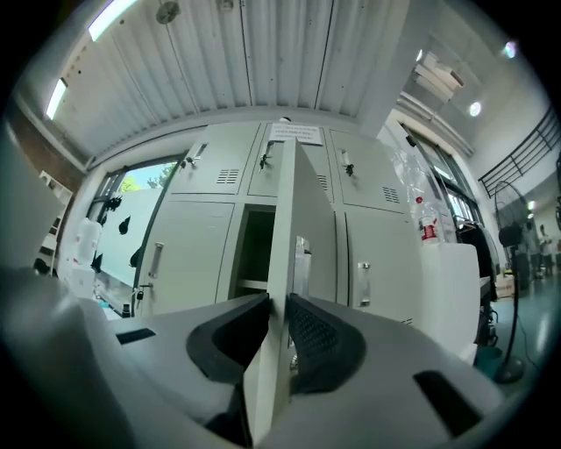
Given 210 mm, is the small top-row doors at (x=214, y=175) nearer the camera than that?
nope
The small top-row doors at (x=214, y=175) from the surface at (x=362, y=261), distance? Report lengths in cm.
53.4
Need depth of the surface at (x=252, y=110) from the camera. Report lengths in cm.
122.2
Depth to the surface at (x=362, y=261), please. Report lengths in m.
0.320
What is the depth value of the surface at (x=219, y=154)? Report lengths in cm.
45.3
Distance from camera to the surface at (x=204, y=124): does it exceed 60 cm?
yep
